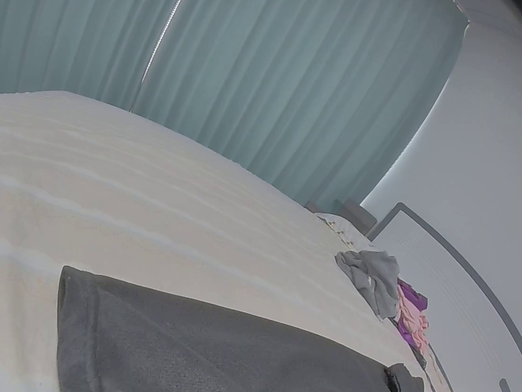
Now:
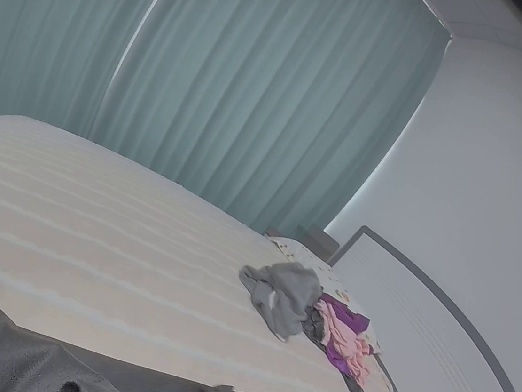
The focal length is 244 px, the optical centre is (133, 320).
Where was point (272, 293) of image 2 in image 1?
[369, 279]
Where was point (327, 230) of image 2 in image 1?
[363, 204]
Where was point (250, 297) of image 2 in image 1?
[351, 281]
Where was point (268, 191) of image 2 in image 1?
[309, 166]
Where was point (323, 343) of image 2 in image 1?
[396, 320]
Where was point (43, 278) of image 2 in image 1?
[282, 282]
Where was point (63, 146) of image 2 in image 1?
[135, 124]
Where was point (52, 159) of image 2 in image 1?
[148, 139]
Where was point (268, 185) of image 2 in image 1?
[310, 160]
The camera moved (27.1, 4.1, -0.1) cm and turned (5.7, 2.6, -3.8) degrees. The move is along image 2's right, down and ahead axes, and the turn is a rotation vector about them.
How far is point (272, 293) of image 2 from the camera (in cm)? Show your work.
Same point in image 1: (369, 279)
Lens distortion: too large to triangulate
Estimated depth ≈ 48.8 cm
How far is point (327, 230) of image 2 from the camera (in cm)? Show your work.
Same point in image 1: (363, 204)
Lens distortion: too large to triangulate
Estimated depth ≈ 137.4 cm
